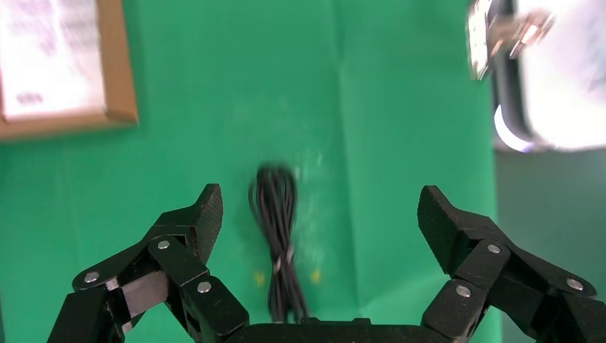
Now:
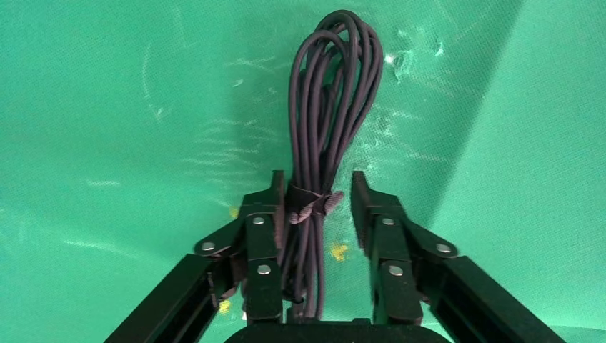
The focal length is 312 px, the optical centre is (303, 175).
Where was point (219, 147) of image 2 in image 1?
[235, 249]
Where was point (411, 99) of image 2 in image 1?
[317, 190]
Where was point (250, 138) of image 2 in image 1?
[248, 238]
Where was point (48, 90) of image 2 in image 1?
hidden
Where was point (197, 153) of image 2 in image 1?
[226, 255]
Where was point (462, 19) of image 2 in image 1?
[324, 146]
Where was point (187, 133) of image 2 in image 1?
[218, 248]
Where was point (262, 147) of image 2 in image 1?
[256, 241]
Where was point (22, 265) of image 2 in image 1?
out of view
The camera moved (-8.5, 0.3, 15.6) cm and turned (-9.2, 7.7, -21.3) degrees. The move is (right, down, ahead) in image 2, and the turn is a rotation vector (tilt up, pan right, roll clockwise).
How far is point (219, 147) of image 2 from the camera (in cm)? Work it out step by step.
Match in image 1: (235, 249)
Lens distortion: small
Without the rotation = (235, 249) rotated by (9.2, -7.7, 21.3) degrees = (178, 163)
Parallax in x = 178 - 219 = -41 px
Pixels from centre = 178 - 303 = -125 px
Depth = (focal length * move right - pixels from centre * move ahead) / parallax = (312 * (-8.5) - (-125) * 15.6) / (-41) = (-2652 - (-1950)) / (-41) = -702 / (-41) = 17.1 cm
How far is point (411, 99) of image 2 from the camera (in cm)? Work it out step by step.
Match in image 1: (317, 190)
Lens distortion: small
Without the rotation = (317, 190) rotated by (9.2, -7.7, 21.3) degrees = (279, 137)
Parallax in x = 279 - 411 = -132 px
Pixels from centre = 279 - 303 = -24 px
Depth = (focal length * move right - pixels from centre * move ahead) / parallax = (312 * (-8.5) - (-24) * 15.6) / (-132) = (-2652 - (-374.4)) / (-132) = -2277.6 / (-132) = 17.3 cm
